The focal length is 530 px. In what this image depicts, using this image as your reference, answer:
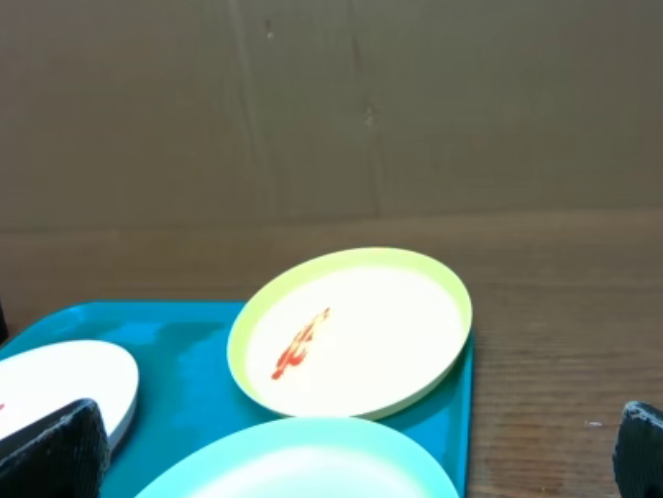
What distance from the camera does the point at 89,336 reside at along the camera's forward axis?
20.34 inches

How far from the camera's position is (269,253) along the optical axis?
61.9 centimetres

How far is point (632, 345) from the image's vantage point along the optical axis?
370 mm

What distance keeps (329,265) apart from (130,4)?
1.337 ft

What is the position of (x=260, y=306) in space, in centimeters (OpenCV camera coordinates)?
(-5.9, 4.8, 45.4)

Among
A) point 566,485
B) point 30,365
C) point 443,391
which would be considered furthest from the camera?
point 30,365

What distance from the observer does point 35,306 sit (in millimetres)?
603

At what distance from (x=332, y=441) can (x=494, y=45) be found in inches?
16.31

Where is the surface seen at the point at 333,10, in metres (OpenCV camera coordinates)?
(0.003, -0.253, 0.558)

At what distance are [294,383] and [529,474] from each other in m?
0.169

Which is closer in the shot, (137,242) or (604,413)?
(604,413)

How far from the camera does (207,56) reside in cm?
62.6

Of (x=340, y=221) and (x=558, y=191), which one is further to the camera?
(x=340, y=221)

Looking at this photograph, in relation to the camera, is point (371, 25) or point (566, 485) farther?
point (371, 25)

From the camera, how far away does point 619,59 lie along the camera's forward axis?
1.626 ft

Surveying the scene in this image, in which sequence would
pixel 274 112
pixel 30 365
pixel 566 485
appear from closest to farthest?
pixel 566 485 < pixel 30 365 < pixel 274 112

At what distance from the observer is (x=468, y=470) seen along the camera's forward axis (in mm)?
304

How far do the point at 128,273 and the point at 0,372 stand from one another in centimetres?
20.2

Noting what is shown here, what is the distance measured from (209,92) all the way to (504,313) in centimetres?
43.4

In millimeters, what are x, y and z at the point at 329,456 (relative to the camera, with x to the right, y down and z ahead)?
(-1, 122, 316)

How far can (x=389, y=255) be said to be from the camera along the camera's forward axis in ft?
1.531

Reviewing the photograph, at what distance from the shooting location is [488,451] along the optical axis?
1.031 ft

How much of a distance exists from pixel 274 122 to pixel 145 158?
0.200 metres
